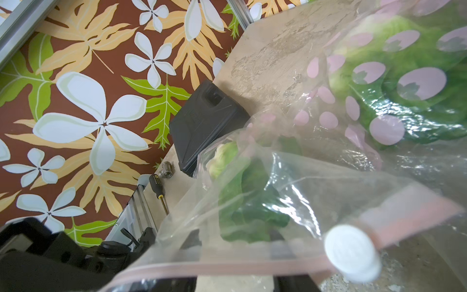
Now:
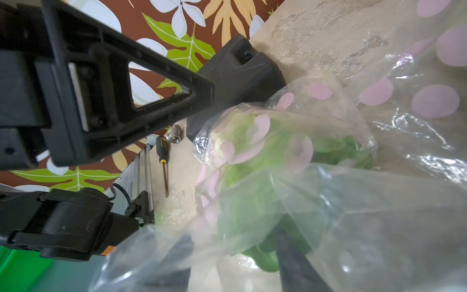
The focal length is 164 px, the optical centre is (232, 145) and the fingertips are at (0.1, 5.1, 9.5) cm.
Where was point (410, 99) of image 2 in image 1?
[318, 119]
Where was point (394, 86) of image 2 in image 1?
[309, 113]
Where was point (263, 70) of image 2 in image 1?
[231, 110]
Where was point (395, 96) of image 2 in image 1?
[311, 118]
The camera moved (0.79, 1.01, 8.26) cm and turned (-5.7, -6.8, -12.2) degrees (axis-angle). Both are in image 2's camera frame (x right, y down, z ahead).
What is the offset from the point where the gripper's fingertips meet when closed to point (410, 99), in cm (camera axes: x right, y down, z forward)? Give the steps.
In image 1: (318, 119)
Lens distortion: small
Without the rotation = (318, 119) rotated by (5.7, 6.8, 12.2) degrees = (352, 122)
Shift in x = 352 - 410 = -58 px
Pixels from centre = 352 - 232 = 120 px
Depth = (focal length · move right - pixels from centre · move ahead) / shift = (164 · 0.79 - 120 · 8.26) / (-58) = (129.56 - 991.2) / (-58) = -861.64 / (-58) = 14.9 cm
Right of the camera ≈ 16.3 cm
Down from the camera ≈ -3.9 cm
From the fingertips = (right, down, depth) - fingertips = (16.3, -3.9, 14.9) - (0.1, 5.1, 9.5) = (16.2, -9.0, 5.4) cm
Between the fingers? no
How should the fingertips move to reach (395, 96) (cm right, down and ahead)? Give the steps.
In image 1: (311, 118)
Lens distortion: small
Without the rotation = (311, 118) rotated by (5.7, 6.8, 12.2) degrees = (344, 120)
Shift in x = 344 - 395 = -51 px
Pixels from centre = 344 - 232 = 112 px
Depth = (focal length · move right - pixels from centre · move ahead) / shift = (164 · 0.79 - 112 · 8.26) / (-51) = (129.56 - 925.12) / (-51) = -795.56 / (-51) = 15.6 cm
Right of the camera ≈ 15.6 cm
Down from the camera ≈ -4.4 cm
From the fingertips = (right, down, depth) - fingertips = (15.6, -4.4, 15.6) - (0.1, 5.1, 9.5) = (15.5, -9.5, 6.1) cm
Between the fingers? no
